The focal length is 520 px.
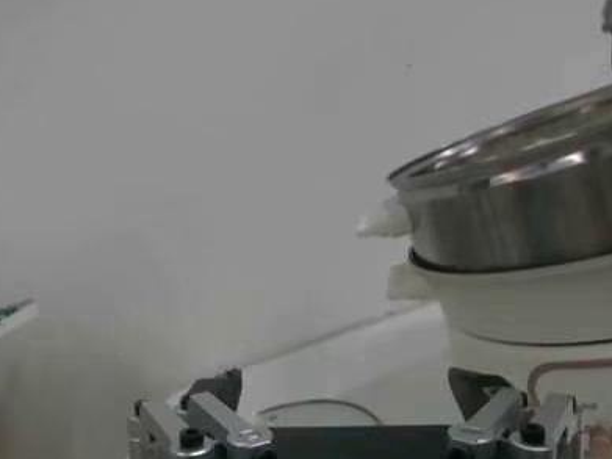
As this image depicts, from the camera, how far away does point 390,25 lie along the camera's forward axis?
2.305 ft

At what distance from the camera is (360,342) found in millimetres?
709

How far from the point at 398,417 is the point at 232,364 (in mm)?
376

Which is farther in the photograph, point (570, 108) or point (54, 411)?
point (54, 411)

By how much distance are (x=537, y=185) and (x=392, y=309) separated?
1.602 feet

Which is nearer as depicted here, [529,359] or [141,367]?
[529,359]

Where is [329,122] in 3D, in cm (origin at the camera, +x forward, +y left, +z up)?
(73.0, -3.3, 14.7)

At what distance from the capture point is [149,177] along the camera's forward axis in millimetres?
765

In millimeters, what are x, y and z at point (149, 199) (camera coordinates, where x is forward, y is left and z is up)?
(770, 231, 43)

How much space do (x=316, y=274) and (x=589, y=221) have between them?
0.503 m

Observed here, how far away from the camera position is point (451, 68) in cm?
70.5

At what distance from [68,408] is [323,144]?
59.4 centimetres

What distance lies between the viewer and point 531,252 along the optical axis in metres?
0.314

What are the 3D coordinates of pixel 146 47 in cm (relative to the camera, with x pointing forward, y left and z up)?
(73.5, 22.1, 25.1)

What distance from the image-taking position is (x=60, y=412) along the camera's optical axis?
83.9 cm

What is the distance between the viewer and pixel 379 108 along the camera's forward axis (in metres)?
0.721

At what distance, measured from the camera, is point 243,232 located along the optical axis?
0.766m

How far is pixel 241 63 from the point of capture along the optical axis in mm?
727

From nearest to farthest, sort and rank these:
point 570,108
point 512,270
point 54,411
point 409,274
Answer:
point 512,270 → point 409,274 → point 570,108 → point 54,411

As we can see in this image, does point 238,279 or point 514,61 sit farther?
point 238,279

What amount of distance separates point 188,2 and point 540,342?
627mm

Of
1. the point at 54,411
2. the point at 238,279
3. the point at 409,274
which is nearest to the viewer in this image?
the point at 409,274

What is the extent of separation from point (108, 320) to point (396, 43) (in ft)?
1.939
